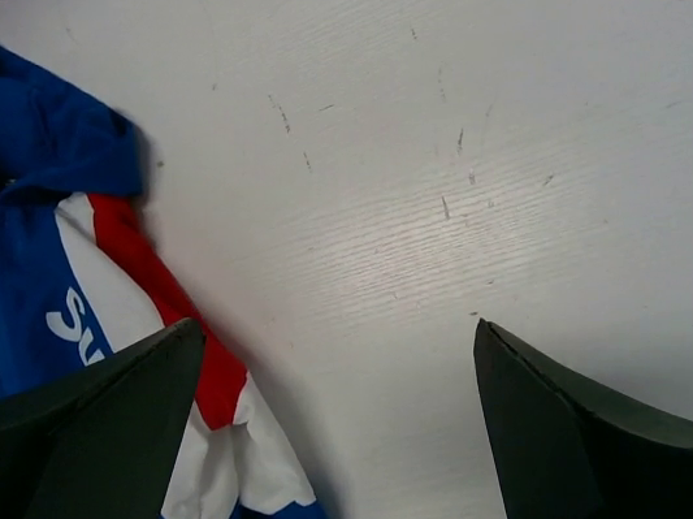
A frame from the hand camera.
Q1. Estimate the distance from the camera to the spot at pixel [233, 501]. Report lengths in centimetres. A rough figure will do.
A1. 31 cm

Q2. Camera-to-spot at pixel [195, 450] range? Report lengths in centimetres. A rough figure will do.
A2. 30 cm

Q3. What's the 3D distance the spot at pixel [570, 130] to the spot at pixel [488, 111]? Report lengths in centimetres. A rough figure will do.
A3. 5 cm

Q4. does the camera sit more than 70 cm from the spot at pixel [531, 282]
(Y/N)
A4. N

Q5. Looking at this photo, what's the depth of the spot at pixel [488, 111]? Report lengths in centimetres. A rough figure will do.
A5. 31 cm

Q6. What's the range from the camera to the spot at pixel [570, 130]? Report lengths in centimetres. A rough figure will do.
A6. 30 cm

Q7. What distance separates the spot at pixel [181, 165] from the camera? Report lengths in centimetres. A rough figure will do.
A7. 39 cm

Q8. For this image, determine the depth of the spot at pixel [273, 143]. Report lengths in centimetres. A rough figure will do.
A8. 37 cm

